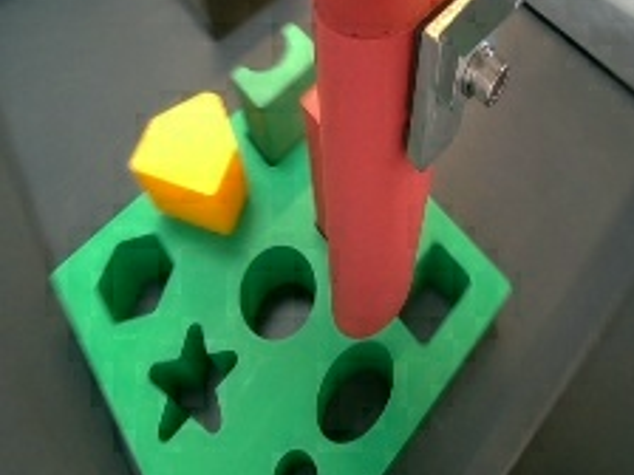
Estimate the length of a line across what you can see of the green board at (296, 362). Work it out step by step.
Physical size ~ 22.9 cm
Edge pixels: (141, 198), (389, 461)
Apparent size = sqrt((389 - 141)**2 + (461 - 198)**2) = 361 px
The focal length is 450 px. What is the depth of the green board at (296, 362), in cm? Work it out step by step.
Depth = focal length * physical size / apparent size = 450 * 22.9 / 361 = 28.5 cm
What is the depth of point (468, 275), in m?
0.310
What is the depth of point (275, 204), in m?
0.334
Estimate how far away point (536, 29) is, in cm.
48.2
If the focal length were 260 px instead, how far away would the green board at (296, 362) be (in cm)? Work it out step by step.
Depth = focal length * physical size / apparent size = 260 * 22.9 / 361 = 16.5 cm
